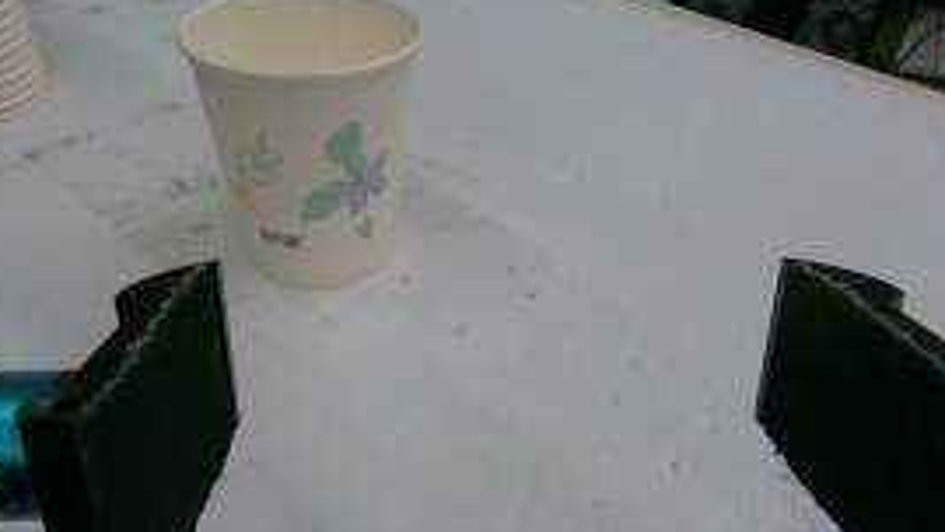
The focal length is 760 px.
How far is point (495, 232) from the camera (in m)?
0.29
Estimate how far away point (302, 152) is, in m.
0.22
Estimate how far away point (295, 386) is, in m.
0.23
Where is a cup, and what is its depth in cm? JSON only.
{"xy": [299, 50], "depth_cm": 26.1}
